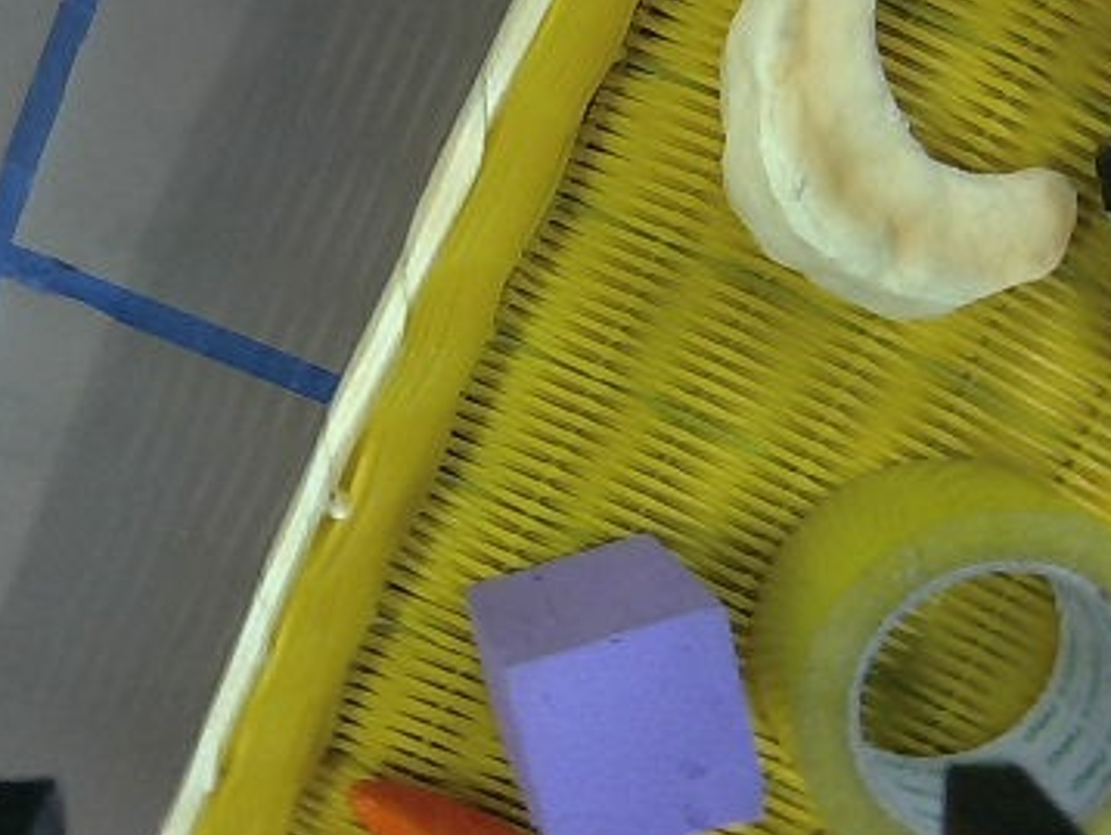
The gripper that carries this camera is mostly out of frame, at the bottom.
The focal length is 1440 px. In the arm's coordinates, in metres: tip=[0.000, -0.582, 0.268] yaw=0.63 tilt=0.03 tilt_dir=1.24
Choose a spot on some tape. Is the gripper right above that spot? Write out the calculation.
Tape: pixel (910, 532)
Going straight down, the gripper lands at: (417, 431)
Offset right in the picture ≈ 0.130 m
Offset up in the picture ≈ -0.029 m
Picture right, in the arm's axes = (cos(yaw), sin(yaw)) = (cos(0.63), sin(0.63)) = (0.808, 0.589)
Picture up, in the arm's axes = (-sin(yaw), cos(yaw)) = (-0.589, 0.808)
Move = offset right × picture right + offset up × picture up = 0.130 × (0.808, 0.589) + (-0.029) × (-0.589, 0.808) = (0.122, 0.053) m
New position = tip + move = (0.000, -0.582) + (0.122, 0.053) = (0.122, -0.529) m
Distance to move = √(0.122² + 0.053²) = 0.133 m
Lined up (within 0.02 m)? 0.133 ≥ 0.02, so no
